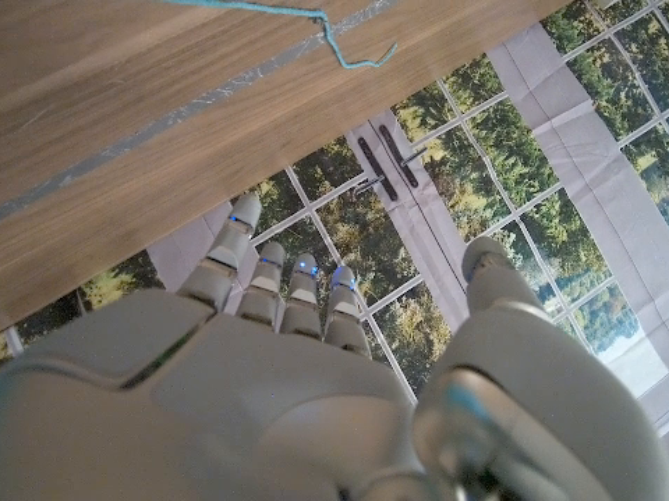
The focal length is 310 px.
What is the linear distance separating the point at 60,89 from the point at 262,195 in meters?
0.347

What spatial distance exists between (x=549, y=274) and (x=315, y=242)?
449 mm

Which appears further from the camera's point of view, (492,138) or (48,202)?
(492,138)

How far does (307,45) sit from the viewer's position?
306 mm

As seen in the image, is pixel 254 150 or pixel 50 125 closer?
pixel 50 125

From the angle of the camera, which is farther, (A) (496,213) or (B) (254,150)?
(A) (496,213)

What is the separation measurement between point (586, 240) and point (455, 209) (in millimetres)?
272

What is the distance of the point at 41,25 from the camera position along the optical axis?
0.576 ft

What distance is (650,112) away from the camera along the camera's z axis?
2.065 feet

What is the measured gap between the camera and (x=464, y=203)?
22.56 inches

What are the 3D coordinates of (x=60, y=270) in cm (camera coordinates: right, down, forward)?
(-36.5, 2.6, 42.9)

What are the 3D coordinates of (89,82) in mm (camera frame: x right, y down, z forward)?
(-164, -104, 218)

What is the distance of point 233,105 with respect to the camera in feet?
1.062

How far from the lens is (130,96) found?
0.246 meters

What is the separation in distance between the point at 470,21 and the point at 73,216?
0.559 meters

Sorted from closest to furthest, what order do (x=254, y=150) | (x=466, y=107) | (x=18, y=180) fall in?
(x=18, y=180)
(x=254, y=150)
(x=466, y=107)

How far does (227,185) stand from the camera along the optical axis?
0.490m

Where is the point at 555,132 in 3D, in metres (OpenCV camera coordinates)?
(0.442, -0.217, 0.609)

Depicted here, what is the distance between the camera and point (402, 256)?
1.820ft

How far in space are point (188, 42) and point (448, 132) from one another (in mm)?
484

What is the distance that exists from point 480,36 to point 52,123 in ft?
1.951

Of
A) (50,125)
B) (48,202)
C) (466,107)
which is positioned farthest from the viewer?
(466,107)

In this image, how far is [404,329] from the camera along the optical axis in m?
0.546
